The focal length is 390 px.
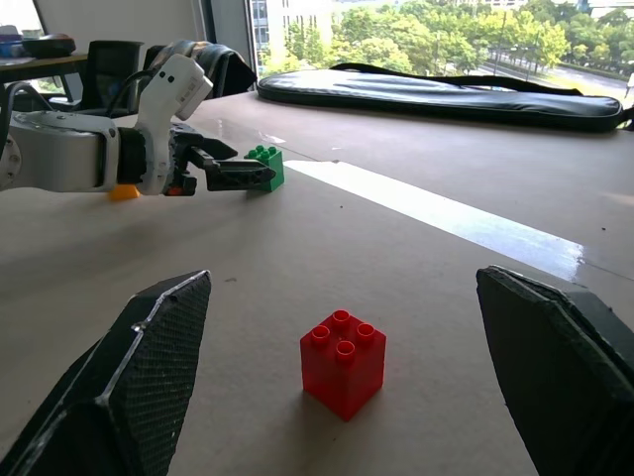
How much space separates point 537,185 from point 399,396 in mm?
295

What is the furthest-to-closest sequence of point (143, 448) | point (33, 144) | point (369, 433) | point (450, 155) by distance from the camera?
point (450, 155)
point (33, 144)
point (369, 433)
point (143, 448)

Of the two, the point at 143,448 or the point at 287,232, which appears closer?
the point at 143,448

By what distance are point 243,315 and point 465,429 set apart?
0.14m

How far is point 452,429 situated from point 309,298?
11.7 centimetres

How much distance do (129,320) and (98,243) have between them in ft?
1.00

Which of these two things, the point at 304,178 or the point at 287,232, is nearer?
the point at 287,232

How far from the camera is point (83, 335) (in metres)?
0.24

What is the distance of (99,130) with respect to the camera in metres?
0.30

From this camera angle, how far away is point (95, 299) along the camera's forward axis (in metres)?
0.27

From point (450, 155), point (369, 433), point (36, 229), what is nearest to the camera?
point (369, 433)

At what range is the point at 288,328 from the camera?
243 mm

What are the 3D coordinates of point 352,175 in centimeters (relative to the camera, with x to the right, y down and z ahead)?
(4.5, -7.4, 43.4)

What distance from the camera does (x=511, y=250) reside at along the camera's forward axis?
30.1 centimetres

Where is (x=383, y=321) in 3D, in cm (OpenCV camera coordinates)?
(4.5, 5.0, 24.5)

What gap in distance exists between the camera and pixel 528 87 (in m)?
0.72

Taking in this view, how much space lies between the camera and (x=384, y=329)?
239 millimetres

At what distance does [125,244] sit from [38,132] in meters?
0.10

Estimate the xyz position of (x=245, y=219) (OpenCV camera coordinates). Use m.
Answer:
(-0.061, -0.020, 0.360)

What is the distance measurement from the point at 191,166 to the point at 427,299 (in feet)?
1.09

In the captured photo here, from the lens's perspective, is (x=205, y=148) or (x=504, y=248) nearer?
(x=504, y=248)

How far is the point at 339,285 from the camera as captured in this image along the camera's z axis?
0.906 feet

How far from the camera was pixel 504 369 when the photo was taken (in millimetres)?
86
